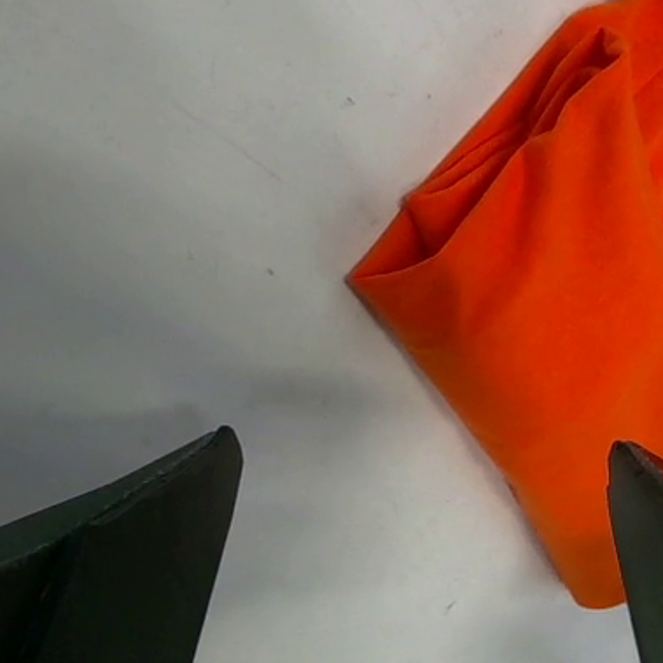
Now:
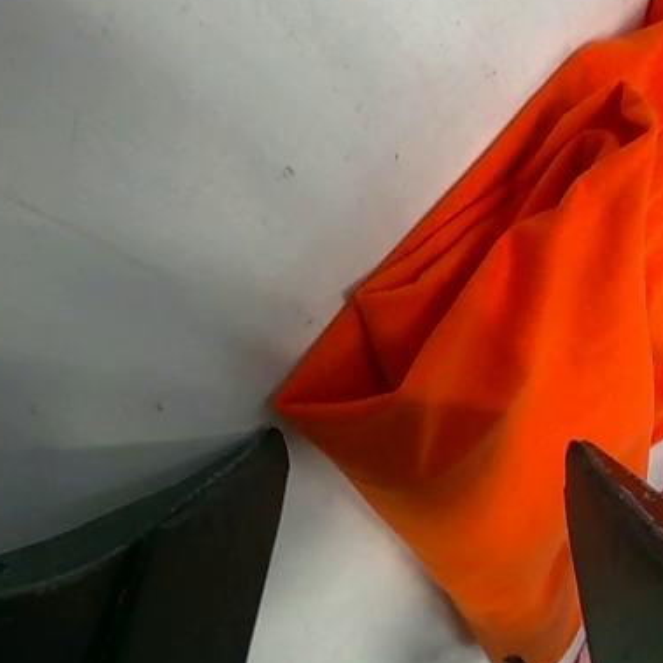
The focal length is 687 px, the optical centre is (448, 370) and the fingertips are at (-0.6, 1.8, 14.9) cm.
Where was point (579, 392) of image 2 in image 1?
[596, 283]
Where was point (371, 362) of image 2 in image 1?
[420, 247]
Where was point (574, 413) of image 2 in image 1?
[594, 301]
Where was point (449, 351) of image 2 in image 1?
[478, 237]
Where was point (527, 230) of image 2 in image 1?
[533, 144]
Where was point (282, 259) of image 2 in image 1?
[350, 169]
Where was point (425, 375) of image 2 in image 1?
[460, 252]
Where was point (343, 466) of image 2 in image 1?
[403, 330]
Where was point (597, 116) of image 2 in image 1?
[585, 56]
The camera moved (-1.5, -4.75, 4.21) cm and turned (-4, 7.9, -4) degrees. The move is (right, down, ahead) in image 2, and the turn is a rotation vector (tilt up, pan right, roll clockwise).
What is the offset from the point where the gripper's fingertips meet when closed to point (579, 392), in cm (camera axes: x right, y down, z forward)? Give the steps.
Match in image 1: (596, 283)
Lens distortion: small
Without the rotation = (596, 283) rotated by (4, -7.9, 4) degrees = (508, 243)
Parallax in y = 243 - 392 = -149 px
Pixels from centre = 243 - 370 = -127 px
Depth = (focal length * move down - pixels from centre * move ahead) / parallax = (687 * (-4.75) - (-127) * 4.21) / (-149) = (-3263.25 - (-534.67)) / (-149) = -2728.58 / (-149) = 18.3 cm
Right of the camera = (x - centre x) * depth / focal length = (579 - 448) * 18.3 / 687 = 3.5 cm
Down from the camera = (y - centre y) * depth / focal length = (392 - 370) * 18.3 / 687 = 0.6 cm
From the fingertips = (right, down, depth) - fingertips = (3.5, 0.6, 18.3) - (-0.6, 1.8, 14.9) = (4.1, -1.2, 3.4) cm
Between the fingers? no
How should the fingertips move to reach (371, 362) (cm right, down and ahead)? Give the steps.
Match in image 1: (420, 247)
Lens distortion: small
Without the rotation = (420, 247) rotated by (4, -7.9, 4) degrees = (334, 189)
Parallax in y = 189 - 362 = -173 px
Pixels from centre = 189 - 370 = -181 px
Depth = (focal length * move down - pixels from centre * move ahead) / parallax = (687 * (-4.75) - (-181) * 4.21) / (-173) = (-3263.25 - (-762.01)) / (-173) = -2501.24 / (-173) = 14.5 cm
Right of the camera = (x - centre x) * depth / focal length = (371 - 448) * 14.5 / 687 = -1.6 cm
Down from the camera = (y - centre y) * depth / focal length = (362 - 370) * 14.5 / 687 = -0.2 cm
From the fingertips = (right, down, depth) - fingertips = (-1.6, -0.2, 14.5) - (-0.6, 1.8, 14.9) = (-1.0, -2.0, -0.4) cm
Between the fingers? maybe
